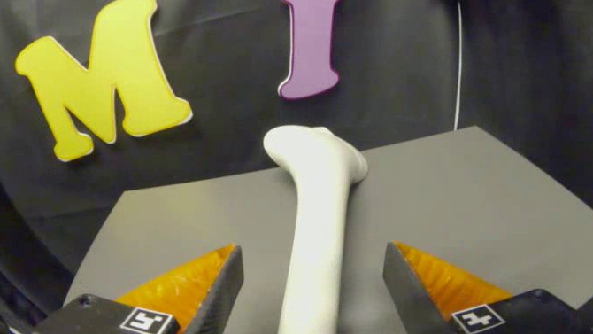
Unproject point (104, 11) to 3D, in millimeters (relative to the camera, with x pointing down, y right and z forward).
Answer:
(-333, -393, 379)

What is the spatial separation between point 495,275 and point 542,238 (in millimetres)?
60

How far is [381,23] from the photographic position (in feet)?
1.578

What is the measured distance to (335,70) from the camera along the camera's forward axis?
1.806 feet

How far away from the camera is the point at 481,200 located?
21.7cm

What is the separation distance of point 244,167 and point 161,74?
30.2 centimetres

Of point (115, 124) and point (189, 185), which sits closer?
point (189, 185)

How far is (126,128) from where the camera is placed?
51.8 cm

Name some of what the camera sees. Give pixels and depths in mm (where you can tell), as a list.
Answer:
- table (495, 205): 206 mm
- white garment steamer (316, 239)

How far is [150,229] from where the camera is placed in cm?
26.9

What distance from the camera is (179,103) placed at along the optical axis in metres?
0.533

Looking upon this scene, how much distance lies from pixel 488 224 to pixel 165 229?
0.299m

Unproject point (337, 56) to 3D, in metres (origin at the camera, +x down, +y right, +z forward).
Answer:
(-0.255, 0.081, 0.532)

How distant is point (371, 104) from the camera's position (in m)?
0.591

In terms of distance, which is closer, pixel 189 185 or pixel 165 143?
pixel 189 185

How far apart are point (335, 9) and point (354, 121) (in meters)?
0.282

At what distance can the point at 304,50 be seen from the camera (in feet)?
1.706

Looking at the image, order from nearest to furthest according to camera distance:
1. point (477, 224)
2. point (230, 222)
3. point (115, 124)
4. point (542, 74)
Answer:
point (477, 224) → point (230, 222) → point (542, 74) → point (115, 124)
